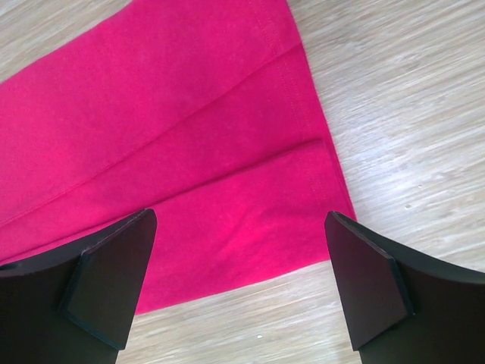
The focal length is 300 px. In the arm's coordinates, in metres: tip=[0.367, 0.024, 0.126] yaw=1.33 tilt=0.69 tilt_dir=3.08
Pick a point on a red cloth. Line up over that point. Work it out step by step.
Red cloth: at (179, 109)
Spot straight below the gripper: (258, 178)
Error right in the image ≈ -0.067 m
Error up in the image ≈ 0.058 m
Image right, in the arm's axes = (cos(yaw), sin(yaw)) = (cos(1.33), sin(1.33)) = (0.238, 0.971)
Image up, in the arm's axes = (-sin(yaw), cos(yaw)) = (-0.971, 0.238)
Move = error right * image right + error up * image up = -0.067 * (0.238, 0.971) + 0.058 * (-0.971, 0.238) = (-0.072, -0.051) m
New position = tip + move = (0.367, 0.024) + (-0.072, -0.051) = (0.295, -0.027) m
Length of the move = sqrt((-0.072)^2 + (-0.051)^2) = 0.088 m
Lined up already (within 0.02 m)? 0.088 >= 0.02, so no
